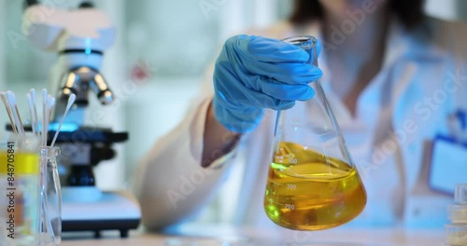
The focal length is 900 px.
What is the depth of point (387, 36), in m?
1.367
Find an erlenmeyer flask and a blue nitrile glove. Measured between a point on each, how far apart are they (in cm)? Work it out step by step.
Erlenmeyer flask: at (311, 165), depth ~ 88.3 cm
Blue nitrile glove: at (259, 80), depth ~ 92.6 cm
Difference in the image plane ~ 9.9 cm
Depth difference = 92.6 - 88.3 = 4.3 cm
Total distance = sqrt(difference in the image plane**2 + depth difference**2) = sqrt(9.9**2 + 4.3**2) = 10.8 cm
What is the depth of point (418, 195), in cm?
127.9
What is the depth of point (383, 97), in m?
1.315
